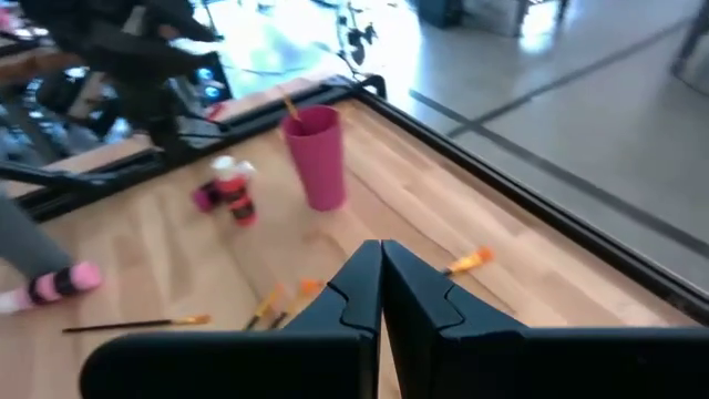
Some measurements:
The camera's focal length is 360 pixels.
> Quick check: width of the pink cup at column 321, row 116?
About 2.5 inches
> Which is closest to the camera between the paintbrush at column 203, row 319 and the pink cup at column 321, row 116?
The paintbrush
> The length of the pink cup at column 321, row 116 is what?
About 5.5 inches
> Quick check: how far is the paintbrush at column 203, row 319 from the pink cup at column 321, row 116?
About 11.2 inches
